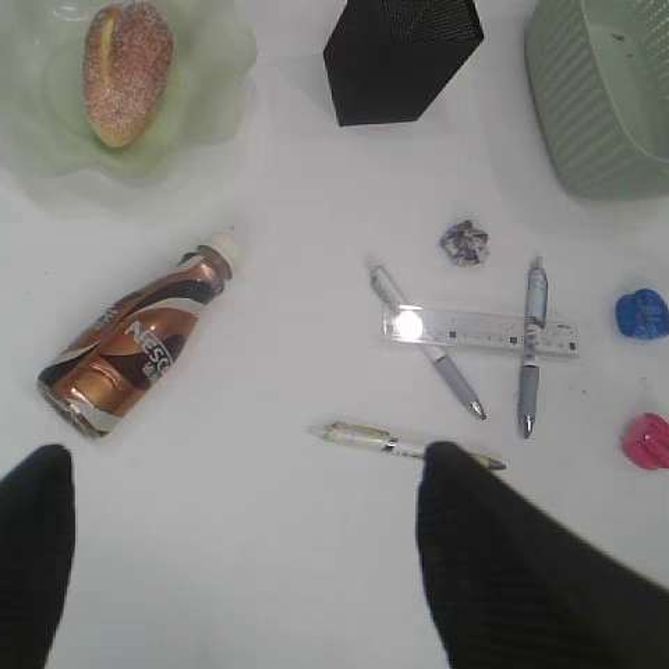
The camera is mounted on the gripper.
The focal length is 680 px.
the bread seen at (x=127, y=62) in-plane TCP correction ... Left 80 millimetres / up 63 millimetres
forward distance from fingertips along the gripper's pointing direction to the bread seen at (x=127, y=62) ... 404 millimetres
